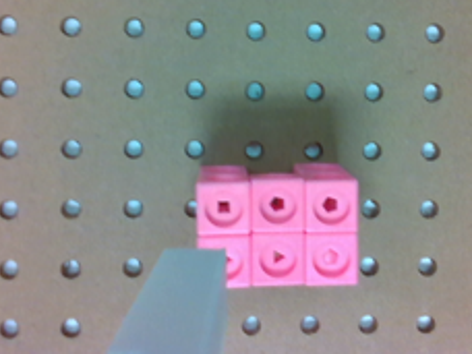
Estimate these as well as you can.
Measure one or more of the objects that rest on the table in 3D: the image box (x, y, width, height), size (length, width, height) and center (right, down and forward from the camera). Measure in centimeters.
1. pink plastic block: [197, 166, 53, 70], [2.1, 1.9, 4.0], [-0.5, 0.7, 25.2] cm
2. pink plastic block: [294, 164, 64, 70], [2.1, 1.9, 4.0], [3.4, 0.6, 25.3] cm

